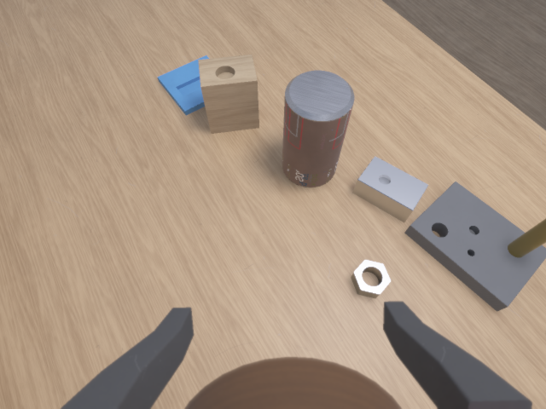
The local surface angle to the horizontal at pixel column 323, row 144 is 90°.
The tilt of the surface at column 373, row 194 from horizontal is 90°.
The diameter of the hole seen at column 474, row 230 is 0.011 m.
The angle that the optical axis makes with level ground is 61°.
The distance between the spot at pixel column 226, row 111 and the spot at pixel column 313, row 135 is 0.143 m.
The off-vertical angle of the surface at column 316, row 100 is 90°.
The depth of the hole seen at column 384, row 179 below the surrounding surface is 0.005 m.
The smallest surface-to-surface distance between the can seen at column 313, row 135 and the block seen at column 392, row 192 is 0.030 m.
